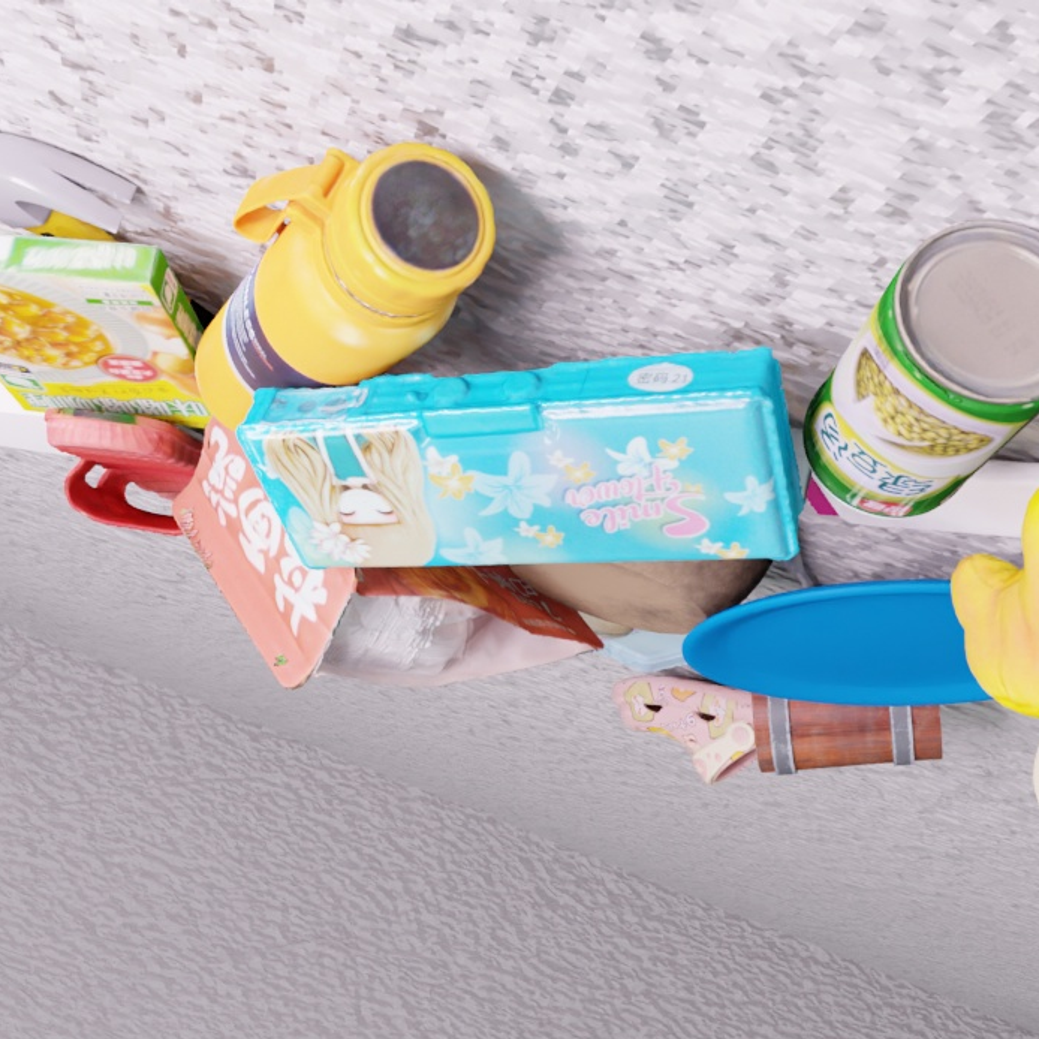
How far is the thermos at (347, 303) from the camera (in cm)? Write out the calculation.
Edges: (198, 346), (497, 235)
Real size across the line of sight ≈ 14.2 cm
Size in the image = sqrt((497 - 198)^2 + (346 - 235)^2) = 319 px
Focal length ≈ 1370 px
Distance = focal length * real size / size in the image = 1370 * 14.2 / 319 = 61.0 cm
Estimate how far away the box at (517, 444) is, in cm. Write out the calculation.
Edges: (252, 469), (792, 444)
Real size across the line of sight ≈ 24.0 cm
Size in the image = sqrt((792 - 252)^2 + (469 - 444)^2) = 541 px
Distance = focal length * real size / size in the image = 1370 * 24.0 / 541 = 60.8 cm
